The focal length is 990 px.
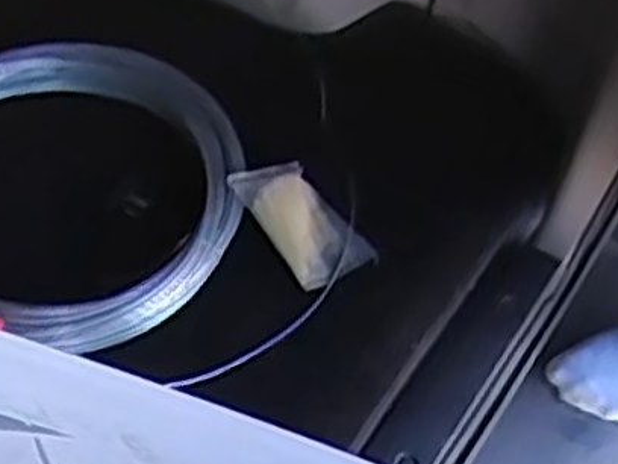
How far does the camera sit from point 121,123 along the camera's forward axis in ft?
3.743

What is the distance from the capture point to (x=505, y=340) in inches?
40.77

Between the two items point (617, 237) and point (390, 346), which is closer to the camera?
point (390, 346)

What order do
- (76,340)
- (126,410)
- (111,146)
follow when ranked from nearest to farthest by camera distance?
(126,410) → (76,340) → (111,146)

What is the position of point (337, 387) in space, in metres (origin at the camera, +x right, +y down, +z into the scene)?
(0.026, 0.149, 0.954)

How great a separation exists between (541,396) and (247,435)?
0.958 meters

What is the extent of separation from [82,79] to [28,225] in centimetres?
18.1

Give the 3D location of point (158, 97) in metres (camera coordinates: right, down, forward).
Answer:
(-0.174, -0.153, 1.148)

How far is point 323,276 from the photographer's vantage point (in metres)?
1.030

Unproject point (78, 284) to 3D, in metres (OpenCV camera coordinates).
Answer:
(-0.267, 0.060, 1.130)

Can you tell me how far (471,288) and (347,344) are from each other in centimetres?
15.4

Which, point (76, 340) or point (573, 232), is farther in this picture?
point (573, 232)

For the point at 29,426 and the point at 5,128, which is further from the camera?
the point at 5,128

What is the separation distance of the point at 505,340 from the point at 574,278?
0.150 meters

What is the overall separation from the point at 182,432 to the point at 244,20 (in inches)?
47.14

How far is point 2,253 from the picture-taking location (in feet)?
3.692

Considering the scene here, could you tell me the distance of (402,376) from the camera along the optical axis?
98.2cm

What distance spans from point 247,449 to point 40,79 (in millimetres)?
1030

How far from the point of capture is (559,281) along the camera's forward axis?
1.127m

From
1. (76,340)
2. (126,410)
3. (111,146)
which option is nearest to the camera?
(126,410)

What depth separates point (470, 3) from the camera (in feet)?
4.618

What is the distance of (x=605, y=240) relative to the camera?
1172 mm

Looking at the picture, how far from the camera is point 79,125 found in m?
1.142
